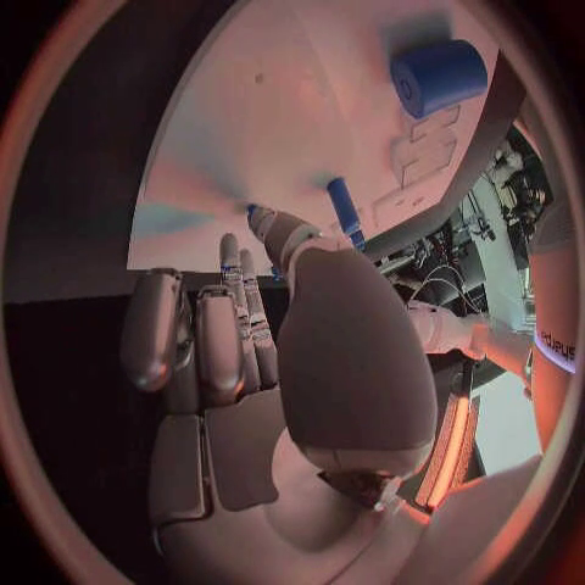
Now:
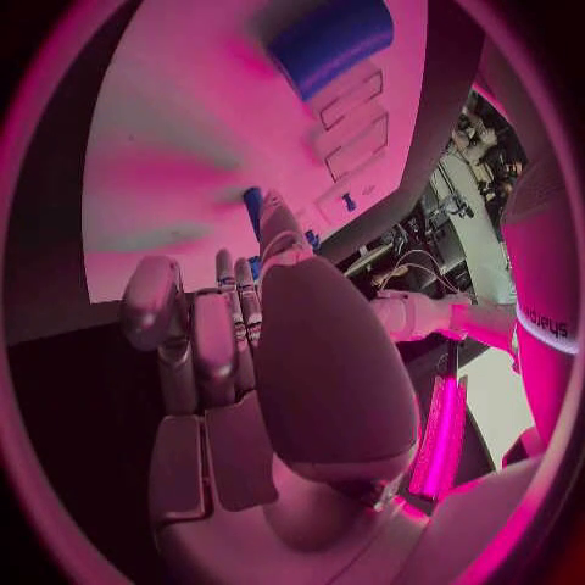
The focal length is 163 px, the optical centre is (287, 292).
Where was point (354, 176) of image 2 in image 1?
[413, 186]
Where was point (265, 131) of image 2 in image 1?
[363, 127]
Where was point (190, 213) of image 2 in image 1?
[271, 187]
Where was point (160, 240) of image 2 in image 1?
[230, 209]
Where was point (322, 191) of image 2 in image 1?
[382, 195]
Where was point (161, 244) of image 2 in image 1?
[230, 213]
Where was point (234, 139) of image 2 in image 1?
[338, 126]
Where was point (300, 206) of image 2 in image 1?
[361, 205]
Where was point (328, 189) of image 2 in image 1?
[387, 193]
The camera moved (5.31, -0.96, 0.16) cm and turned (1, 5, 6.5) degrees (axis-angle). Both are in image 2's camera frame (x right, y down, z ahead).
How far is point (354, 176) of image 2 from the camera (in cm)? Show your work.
Same point in image 1: (413, 186)
Lens distortion: too large to triangulate
Estimated depth ~ 17.9 cm
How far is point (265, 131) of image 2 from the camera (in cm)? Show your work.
Same point in image 1: (363, 127)
Lens distortion: too large to triangulate
Estimated depth ~ 9.4 cm
